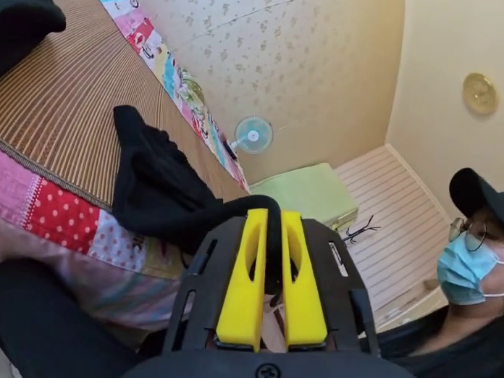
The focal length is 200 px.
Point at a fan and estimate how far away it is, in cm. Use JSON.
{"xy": [253, 134], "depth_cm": 219.9}
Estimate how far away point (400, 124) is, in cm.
300.1
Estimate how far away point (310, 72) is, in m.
2.063
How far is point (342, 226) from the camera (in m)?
3.431
